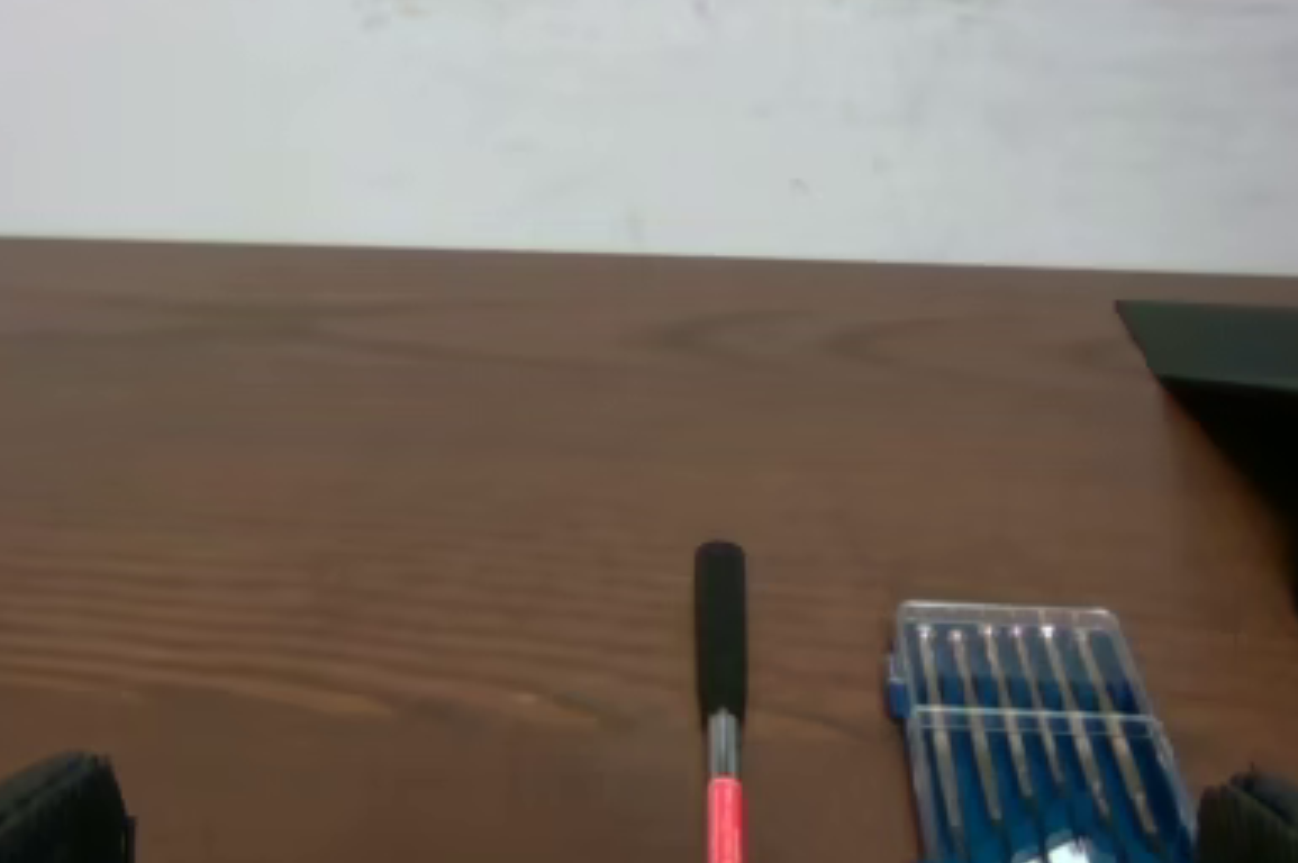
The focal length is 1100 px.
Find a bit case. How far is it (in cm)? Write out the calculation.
Position in the image: (1053, 810)
Opposite edges: (920, 842), (1183, 798)
Apparent span = √((1183 - 920)² + (842 - 798)²) = 267 px
True span ≈ 7.2 cm
Distance from the camera = focal length × true span / apparent span = 1100 × 7.2 / 267 = 29.7 cm
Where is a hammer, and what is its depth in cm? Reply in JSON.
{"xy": [723, 635], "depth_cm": 35.1}
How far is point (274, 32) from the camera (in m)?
0.566
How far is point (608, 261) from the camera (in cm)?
61.5
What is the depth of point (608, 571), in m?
0.386
